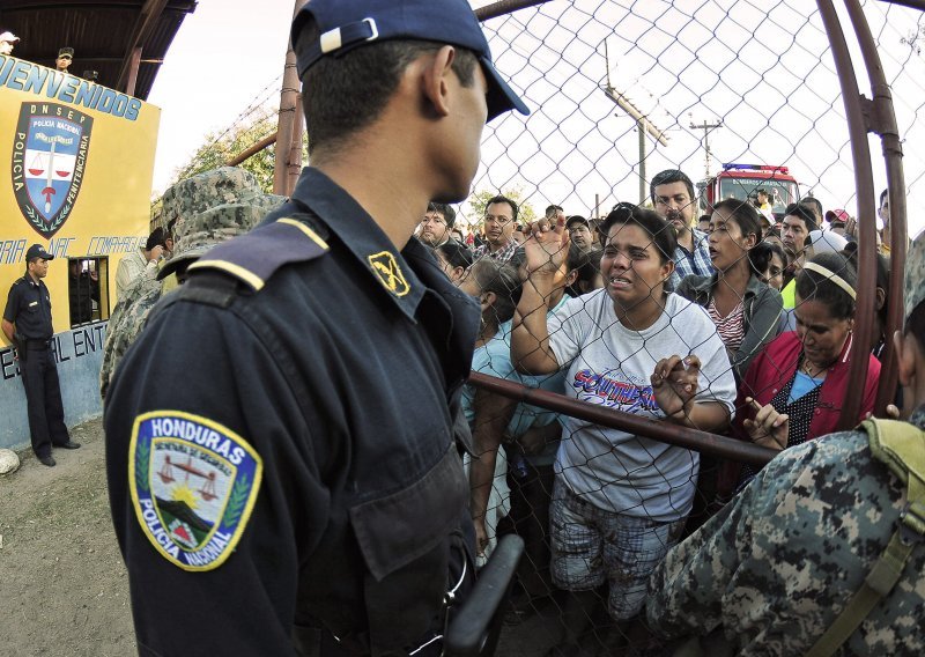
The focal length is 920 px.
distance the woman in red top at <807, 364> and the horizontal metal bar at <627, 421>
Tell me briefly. Around 0.58 m.
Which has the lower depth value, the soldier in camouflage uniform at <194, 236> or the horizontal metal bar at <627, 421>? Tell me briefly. Should be the horizontal metal bar.
